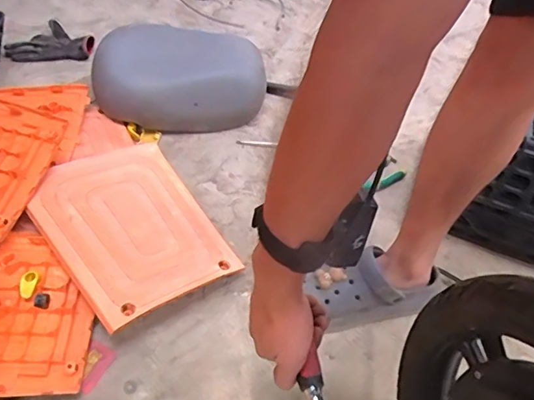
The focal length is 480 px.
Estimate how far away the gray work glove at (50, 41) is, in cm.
119.6
